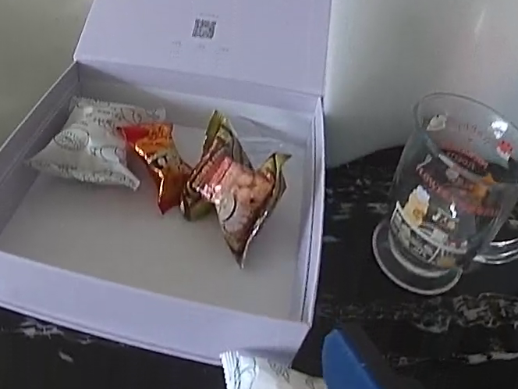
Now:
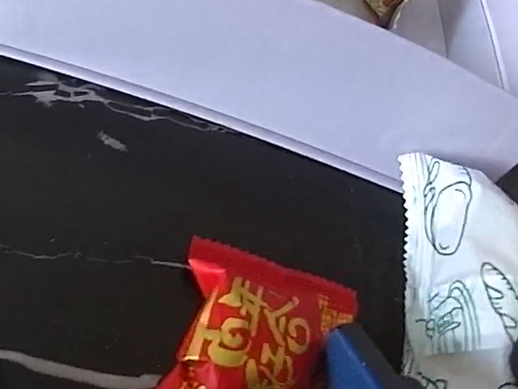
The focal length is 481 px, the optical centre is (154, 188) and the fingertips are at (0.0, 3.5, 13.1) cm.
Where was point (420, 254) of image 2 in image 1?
out of view
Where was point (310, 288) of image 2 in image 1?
out of view
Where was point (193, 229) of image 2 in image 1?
out of view
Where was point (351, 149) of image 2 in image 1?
[202, 350]
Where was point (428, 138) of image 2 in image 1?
[241, 342]
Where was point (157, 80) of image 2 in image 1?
[88, 322]
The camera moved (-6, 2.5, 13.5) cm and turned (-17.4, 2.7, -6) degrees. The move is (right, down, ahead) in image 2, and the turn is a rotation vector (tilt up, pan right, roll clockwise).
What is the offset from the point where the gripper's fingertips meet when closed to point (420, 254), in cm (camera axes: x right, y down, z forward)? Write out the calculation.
In image 1: out of view, so can't triangulate
Depth by eye ≈ 12.4 cm
Right of the camera ≈ 7.8 cm
Down from the camera ≈ 1.9 cm
From the fingertips = (right, down, depth) − fingertips = (7.8, 1.9, 12.4) − (0.0, 3.5, 13.1) = (7.8, -1.6, -0.7) cm
Would closing now pinch that exact spot? no
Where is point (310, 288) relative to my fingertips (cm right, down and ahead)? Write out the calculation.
In image 1: out of view, so can't triangulate
Depth by eye ≈ 12.2 cm
Right of the camera ≈ 4.2 cm
Down from the camera ≈ 2.7 cm
From the fingertips = (right, down, depth) − fingertips = (4.2, 2.7, 12.2) − (0.0, 3.5, 13.1) = (4.2, -0.8, -0.9) cm
Would closing now pinch that exact spot? maybe
